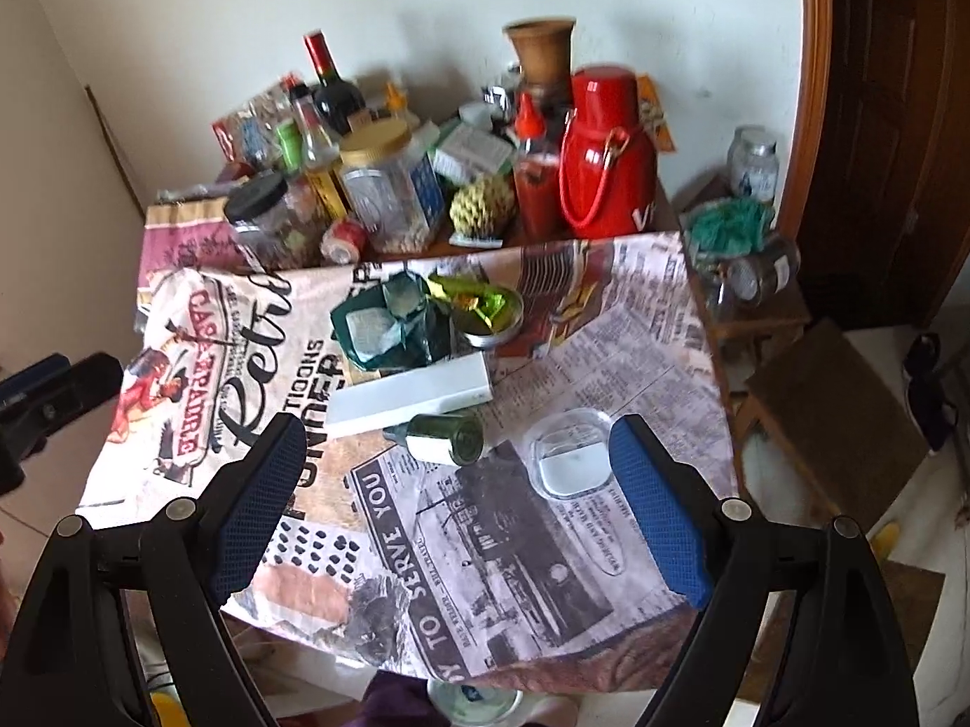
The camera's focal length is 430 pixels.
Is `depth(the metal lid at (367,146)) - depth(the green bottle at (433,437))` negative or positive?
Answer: Positive
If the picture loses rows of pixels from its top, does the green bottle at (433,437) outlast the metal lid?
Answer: Yes
